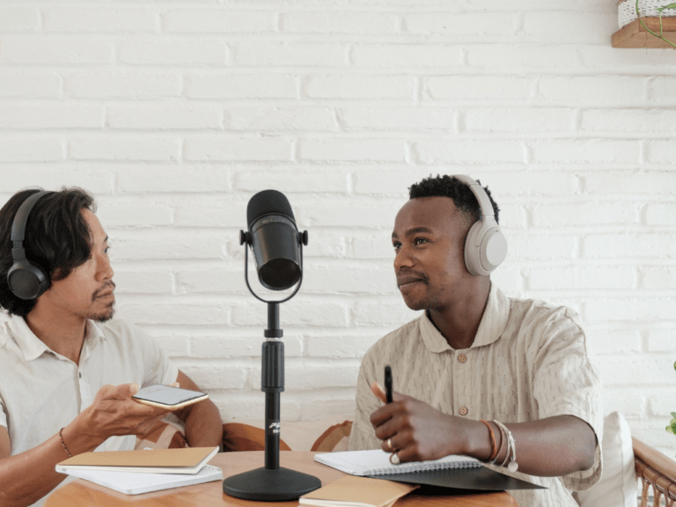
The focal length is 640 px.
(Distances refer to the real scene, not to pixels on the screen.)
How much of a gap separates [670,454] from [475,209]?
1.02 m

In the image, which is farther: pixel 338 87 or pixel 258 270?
pixel 338 87

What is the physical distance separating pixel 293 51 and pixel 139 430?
3.89 feet

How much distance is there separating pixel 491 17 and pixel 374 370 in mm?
1103

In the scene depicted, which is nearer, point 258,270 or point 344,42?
point 258,270

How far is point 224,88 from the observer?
189 centimetres

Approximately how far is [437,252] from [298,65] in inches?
29.0

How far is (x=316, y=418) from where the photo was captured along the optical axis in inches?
75.1

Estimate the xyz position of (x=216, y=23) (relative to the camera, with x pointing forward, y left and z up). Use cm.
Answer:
(188, 36, 68)

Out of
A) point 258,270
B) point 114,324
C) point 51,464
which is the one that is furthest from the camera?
point 114,324

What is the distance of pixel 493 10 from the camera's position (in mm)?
1936

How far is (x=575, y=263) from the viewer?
1.95 meters

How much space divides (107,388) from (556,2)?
1668mm

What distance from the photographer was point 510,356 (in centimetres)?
155

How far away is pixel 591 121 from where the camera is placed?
6.40 feet

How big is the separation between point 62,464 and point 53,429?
45 centimetres

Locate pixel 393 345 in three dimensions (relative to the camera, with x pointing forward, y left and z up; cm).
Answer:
(169, -15, -24)

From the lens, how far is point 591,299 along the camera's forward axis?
1.95 m

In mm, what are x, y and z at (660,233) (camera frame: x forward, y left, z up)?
(1961, -966, 59)

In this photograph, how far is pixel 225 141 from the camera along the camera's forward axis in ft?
6.19

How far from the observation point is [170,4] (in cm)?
187

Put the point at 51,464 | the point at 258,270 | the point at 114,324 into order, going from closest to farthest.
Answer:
the point at 258,270
the point at 51,464
the point at 114,324

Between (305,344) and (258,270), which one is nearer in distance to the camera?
(258,270)
